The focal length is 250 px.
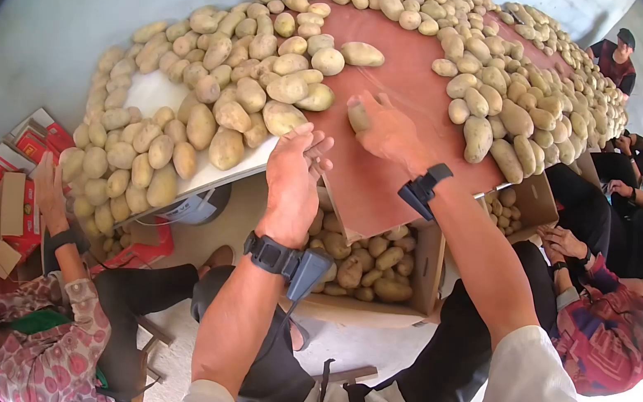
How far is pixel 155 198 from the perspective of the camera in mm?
404

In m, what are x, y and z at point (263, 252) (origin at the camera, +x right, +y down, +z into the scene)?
(-0.065, 0.057, 0.275)

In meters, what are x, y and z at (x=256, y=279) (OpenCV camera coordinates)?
(-0.076, 0.091, 0.278)

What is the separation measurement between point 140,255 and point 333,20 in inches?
35.56

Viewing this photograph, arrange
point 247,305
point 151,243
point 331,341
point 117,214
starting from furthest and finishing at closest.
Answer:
point 331,341, point 151,243, point 117,214, point 247,305

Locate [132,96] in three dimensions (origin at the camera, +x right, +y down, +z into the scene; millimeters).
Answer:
(-508, -291, 498)

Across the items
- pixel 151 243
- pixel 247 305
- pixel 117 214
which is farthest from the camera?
pixel 151 243

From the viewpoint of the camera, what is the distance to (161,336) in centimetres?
70.2

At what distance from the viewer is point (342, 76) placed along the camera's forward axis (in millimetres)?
506

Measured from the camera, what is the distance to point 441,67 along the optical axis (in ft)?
1.658

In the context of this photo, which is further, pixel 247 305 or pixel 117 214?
pixel 117 214

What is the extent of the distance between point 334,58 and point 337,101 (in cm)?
9.3

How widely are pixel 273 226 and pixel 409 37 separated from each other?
0.635 metres

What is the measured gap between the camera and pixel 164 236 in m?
0.747

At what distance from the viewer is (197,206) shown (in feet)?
2.158

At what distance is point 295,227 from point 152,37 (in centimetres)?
73.1

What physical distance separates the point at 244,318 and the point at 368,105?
1.184 ft

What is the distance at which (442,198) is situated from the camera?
1.003 ft

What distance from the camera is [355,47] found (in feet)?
1.564

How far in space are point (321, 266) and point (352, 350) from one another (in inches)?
25.07

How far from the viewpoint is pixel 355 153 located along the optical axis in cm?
48.1
